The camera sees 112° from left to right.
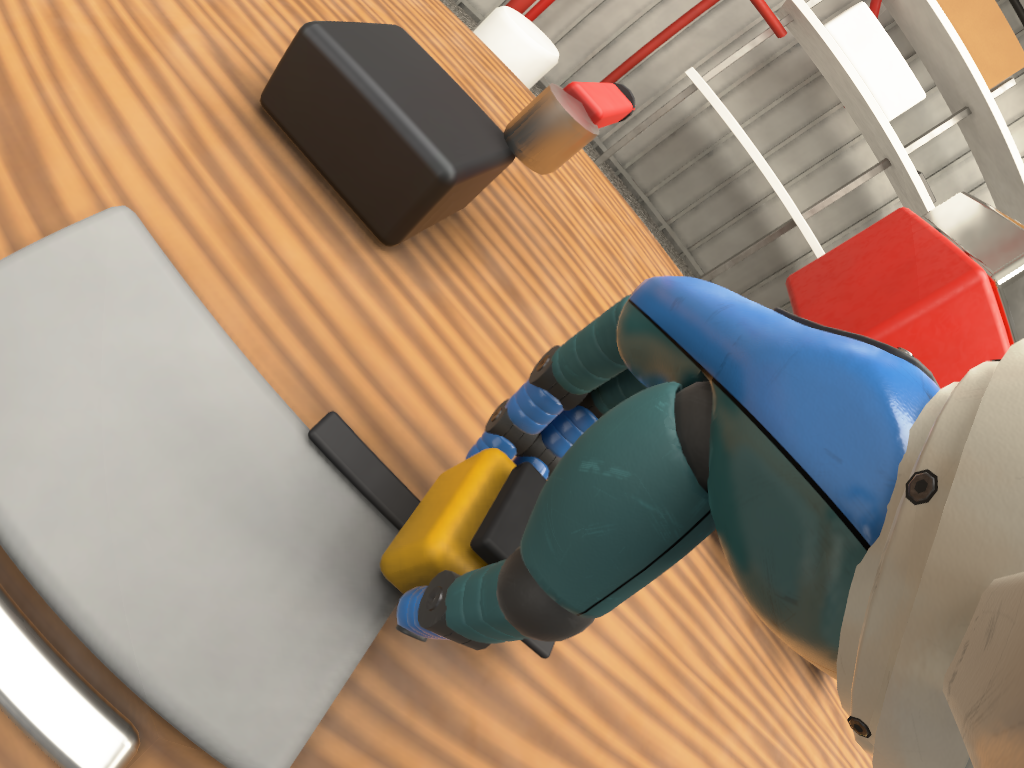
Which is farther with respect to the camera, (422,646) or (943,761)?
(422,646)

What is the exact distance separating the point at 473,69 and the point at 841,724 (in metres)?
0.81

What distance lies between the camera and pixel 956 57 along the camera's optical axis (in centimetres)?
147.6

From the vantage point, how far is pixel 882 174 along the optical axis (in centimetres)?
255.7

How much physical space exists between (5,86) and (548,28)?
140.04 inches

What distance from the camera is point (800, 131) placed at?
8.639ft

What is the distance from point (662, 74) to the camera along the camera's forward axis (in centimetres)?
280.4

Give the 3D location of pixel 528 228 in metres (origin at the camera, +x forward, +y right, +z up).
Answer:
(0.376, 0.012, 0.115)

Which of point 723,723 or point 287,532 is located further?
point 723,723

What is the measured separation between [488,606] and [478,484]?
52mm

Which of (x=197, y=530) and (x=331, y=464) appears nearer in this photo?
(x=197, y=530)

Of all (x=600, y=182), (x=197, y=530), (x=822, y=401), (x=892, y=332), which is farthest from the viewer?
(x=892, y=332)

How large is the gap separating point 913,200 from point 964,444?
3.01m

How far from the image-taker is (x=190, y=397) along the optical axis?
134mm

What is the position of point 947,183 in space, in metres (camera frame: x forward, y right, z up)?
(2.372, 2.810, 1.294)

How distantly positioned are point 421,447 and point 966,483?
19.9cm

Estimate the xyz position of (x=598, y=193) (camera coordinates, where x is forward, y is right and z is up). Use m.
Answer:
(0.529, 0.093, 0.204)

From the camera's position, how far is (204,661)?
0.341 ft

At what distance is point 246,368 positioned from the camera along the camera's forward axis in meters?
0.15

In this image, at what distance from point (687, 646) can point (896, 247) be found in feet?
4.19

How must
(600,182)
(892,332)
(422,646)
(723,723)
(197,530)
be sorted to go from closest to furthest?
(197,530) < (422,646) < (723,723) < (600,182) < (892,332)

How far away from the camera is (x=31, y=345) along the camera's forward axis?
10.1 cm

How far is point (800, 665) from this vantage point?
0.39 m
